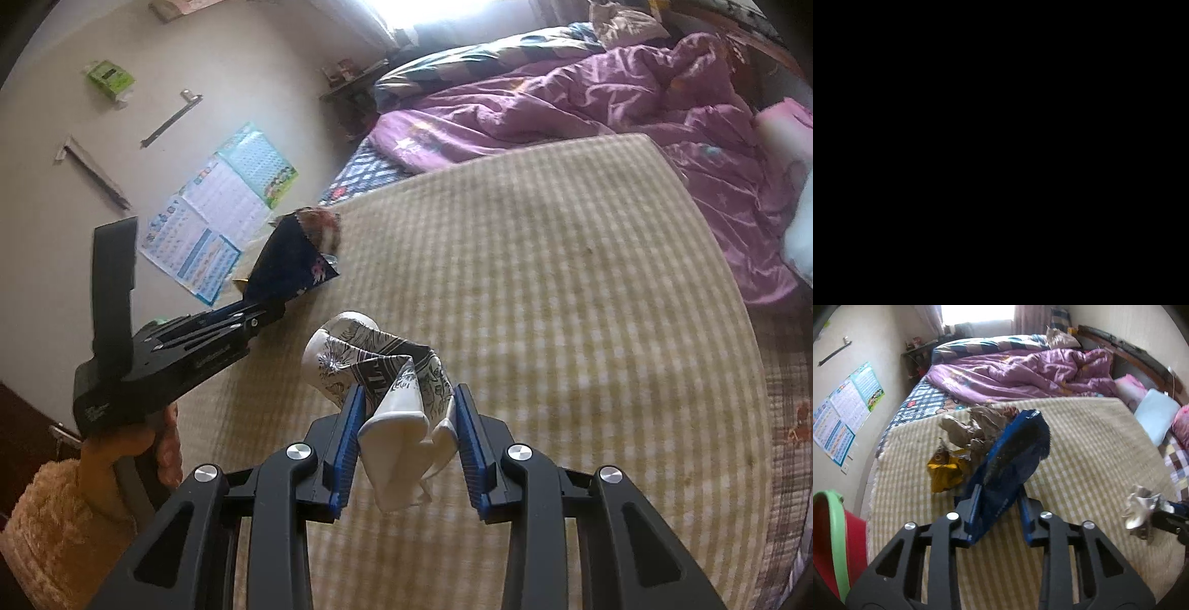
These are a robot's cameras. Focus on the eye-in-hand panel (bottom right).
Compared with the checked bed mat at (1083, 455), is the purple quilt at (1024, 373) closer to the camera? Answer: no
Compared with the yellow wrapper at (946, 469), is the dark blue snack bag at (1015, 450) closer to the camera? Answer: yes
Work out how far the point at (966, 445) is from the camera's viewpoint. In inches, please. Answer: 6.5 inches
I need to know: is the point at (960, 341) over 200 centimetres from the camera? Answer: no
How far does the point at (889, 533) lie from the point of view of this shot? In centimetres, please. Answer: 11.6 centimetres
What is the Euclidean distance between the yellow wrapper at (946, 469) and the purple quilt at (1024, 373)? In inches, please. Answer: 32.3 inches
